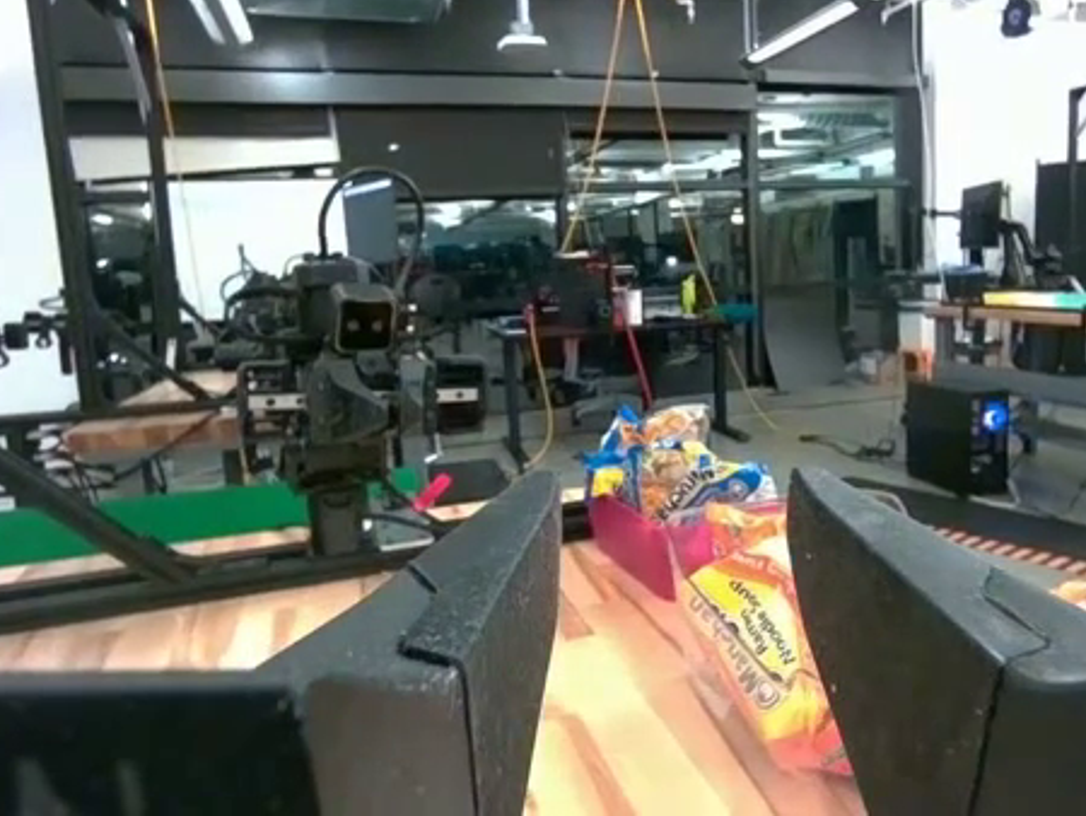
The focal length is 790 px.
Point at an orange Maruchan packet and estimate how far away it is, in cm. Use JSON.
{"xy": [737, 597], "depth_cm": 47.9}
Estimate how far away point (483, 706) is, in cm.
6.7
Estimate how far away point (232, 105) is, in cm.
443.7
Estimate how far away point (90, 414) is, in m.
1.708
